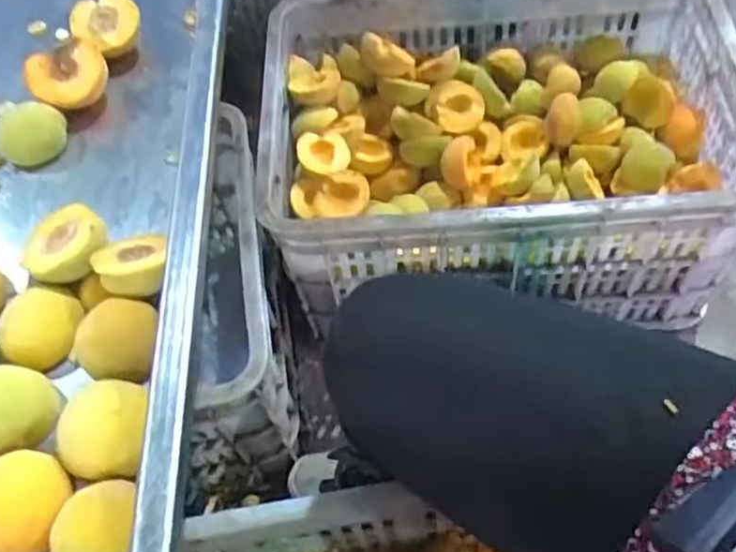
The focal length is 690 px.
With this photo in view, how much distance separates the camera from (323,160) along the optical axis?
796mm

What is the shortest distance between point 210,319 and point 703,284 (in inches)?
23.46

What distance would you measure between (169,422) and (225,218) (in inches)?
22.12

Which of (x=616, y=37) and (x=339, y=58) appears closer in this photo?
(x=339, y=58)

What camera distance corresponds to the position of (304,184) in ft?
2.680

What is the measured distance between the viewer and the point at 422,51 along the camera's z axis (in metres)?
0.945

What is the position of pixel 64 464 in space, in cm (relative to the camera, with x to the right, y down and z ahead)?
(-17.8, 11.1, 41.4)

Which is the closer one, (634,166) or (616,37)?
(634,166)

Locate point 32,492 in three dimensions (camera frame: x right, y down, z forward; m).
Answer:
(-0.188, 0.122, 0.397)

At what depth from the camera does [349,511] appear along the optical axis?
21.16 inches

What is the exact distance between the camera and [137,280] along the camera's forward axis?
0.458 metres

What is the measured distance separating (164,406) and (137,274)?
4.18 inches

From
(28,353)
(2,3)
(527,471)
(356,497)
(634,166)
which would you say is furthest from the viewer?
(634,166)

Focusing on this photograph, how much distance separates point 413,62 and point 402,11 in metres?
0.073

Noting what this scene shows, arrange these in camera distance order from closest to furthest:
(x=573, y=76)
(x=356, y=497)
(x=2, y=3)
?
(x=356, y=497) < (x=2, y=3) < (x=573, y=76)

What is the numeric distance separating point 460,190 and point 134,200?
0.423 m

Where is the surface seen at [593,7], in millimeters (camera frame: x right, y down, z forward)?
(313, -373, 956)

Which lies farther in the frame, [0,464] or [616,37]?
[616,37]

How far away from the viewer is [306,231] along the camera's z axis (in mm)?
686

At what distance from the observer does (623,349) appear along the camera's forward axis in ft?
1.296

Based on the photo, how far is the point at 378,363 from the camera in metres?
0.400

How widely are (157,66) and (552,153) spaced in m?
0.490

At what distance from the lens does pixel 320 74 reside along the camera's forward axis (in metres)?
0.865
